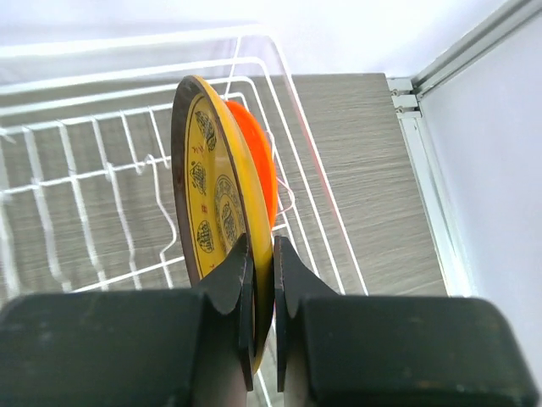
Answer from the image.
(1) how far away is the yellow plate seen at (212, 195) from the camera in this shot
Measure in inches.
Solution: 8.2 in or so.
(2) How far off is the spot at (502, 247) from whoever took this picture (inches)?
Solution: It's roughly 18.9 in from the lens.
(3) I wonder if the spot at (226, 188) is further away from the camera than the spot at (389, 277). Answer yes or no.
Solution: no
(4) What's the straight distance from the yellow plate seen at (212, 195) over to the spot at (511, 67) (inches)?
Solution: The distance is about 17.6 in.
(5) I'd like to know the distance between the spot at (226, 188) and the spot at (265, 107). Measure in inches.
Solution: Close to 11.2 in.
